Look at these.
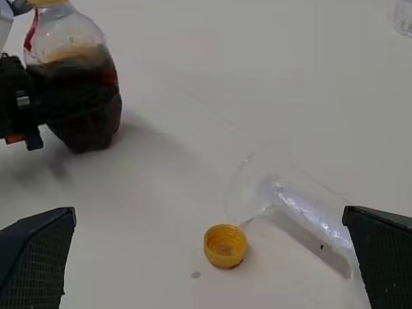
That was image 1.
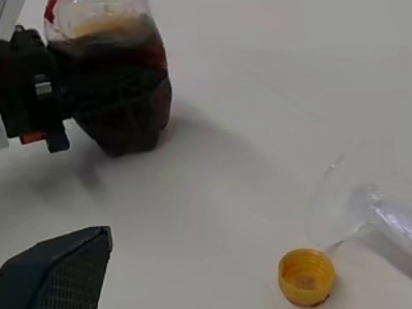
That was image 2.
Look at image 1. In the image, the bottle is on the left.
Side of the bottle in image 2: left.
